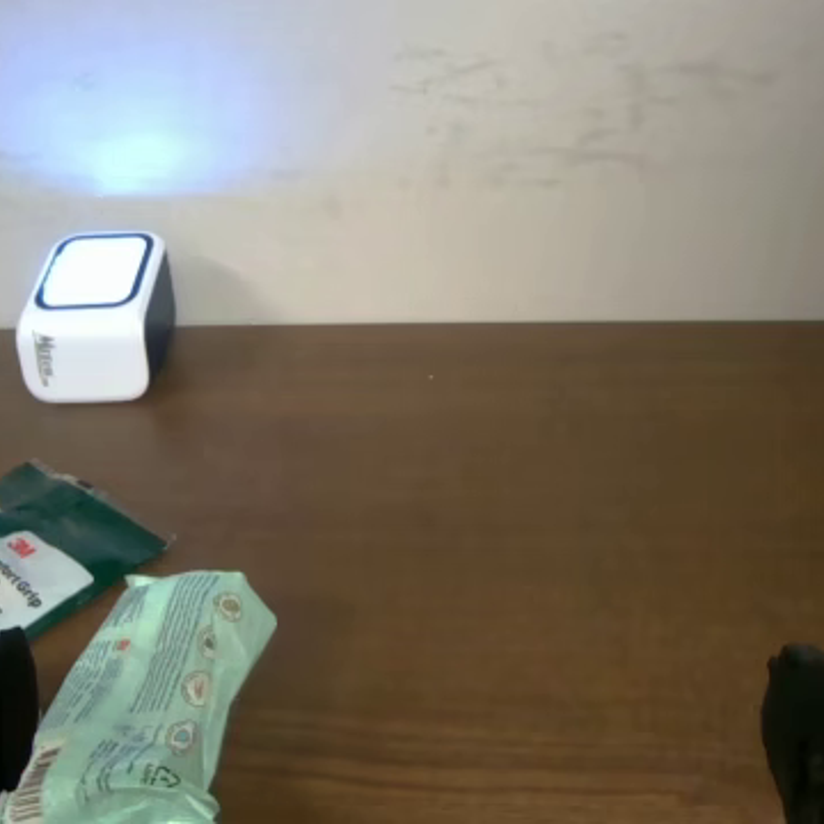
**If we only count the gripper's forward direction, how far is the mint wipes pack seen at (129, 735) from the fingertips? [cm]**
That'd be 10.5 cm.

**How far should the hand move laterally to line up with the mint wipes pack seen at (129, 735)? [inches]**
Looks like 3.3 in left.

